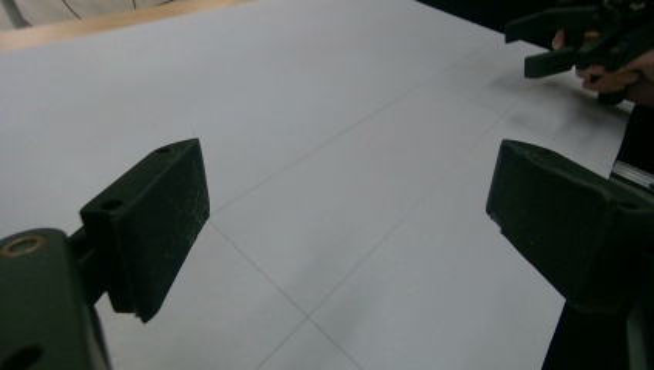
camera-to-point [637, 47] distance	30.8 centimeters
point [569, 232] depth from viewpoint	7.2 centimeters
point [326, 62] depth estimate	39.0 centimeters
est. distance point [326, 62] to point [367, 298]	28.9 centimeters
